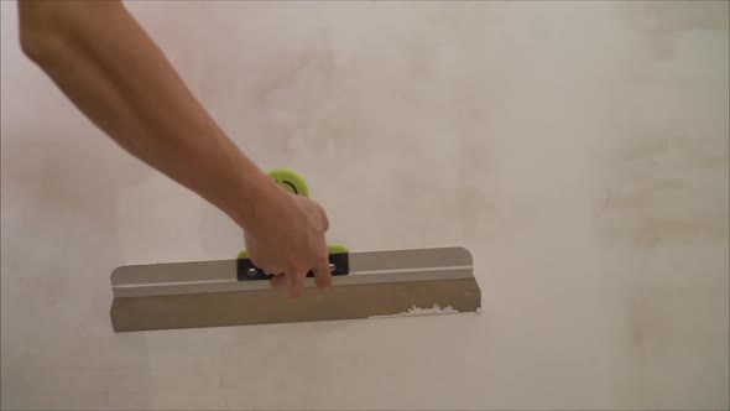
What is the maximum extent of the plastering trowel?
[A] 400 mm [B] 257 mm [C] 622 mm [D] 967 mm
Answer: A
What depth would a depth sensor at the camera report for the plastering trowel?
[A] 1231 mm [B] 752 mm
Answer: B
